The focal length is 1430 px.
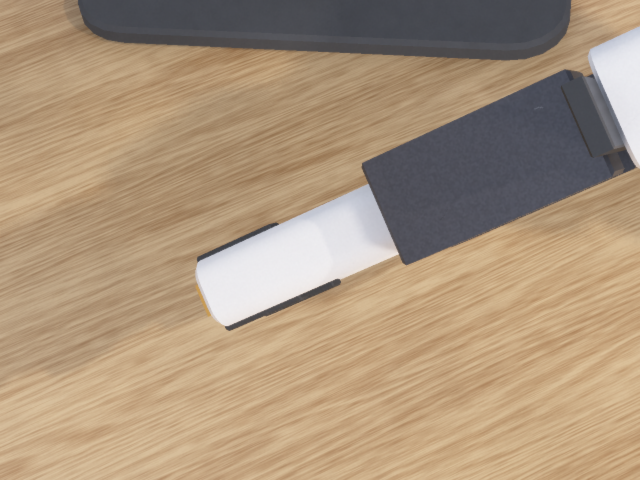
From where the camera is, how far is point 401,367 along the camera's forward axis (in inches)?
20.55

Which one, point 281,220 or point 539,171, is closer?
point 539,171

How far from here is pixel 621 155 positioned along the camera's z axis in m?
0.405

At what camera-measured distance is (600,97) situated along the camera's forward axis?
339 millimetres

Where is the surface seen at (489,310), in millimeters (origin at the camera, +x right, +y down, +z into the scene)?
(63, 26, 534)

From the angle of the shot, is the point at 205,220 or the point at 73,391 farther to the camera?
the point at 205,220

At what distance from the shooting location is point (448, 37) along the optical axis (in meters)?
0.608

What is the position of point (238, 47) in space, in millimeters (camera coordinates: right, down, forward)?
(-36, -84, 626)

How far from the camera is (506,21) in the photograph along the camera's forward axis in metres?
0.611

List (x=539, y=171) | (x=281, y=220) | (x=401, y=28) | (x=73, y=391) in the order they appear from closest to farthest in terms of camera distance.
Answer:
(x=539, y=171), (x=73, y=391), (x=281, y=220), (x=401, y=28)

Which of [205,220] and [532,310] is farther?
[205,220]

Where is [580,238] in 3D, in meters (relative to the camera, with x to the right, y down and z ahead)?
(0.100, -0.001, 0.550)

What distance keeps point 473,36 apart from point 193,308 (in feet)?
0.561

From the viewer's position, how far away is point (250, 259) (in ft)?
1.310

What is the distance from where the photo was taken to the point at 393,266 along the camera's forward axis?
55.0 cm

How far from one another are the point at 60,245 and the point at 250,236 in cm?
18.4

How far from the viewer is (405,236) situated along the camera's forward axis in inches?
14.69

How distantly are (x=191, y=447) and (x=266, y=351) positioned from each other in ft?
0.154

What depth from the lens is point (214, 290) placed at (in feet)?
1.324

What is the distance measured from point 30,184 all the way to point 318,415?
0.546 feet

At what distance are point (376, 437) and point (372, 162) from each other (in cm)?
15.9

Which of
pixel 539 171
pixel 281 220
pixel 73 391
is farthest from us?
pixel 281 220

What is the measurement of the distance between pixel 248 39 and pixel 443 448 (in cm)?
21.4
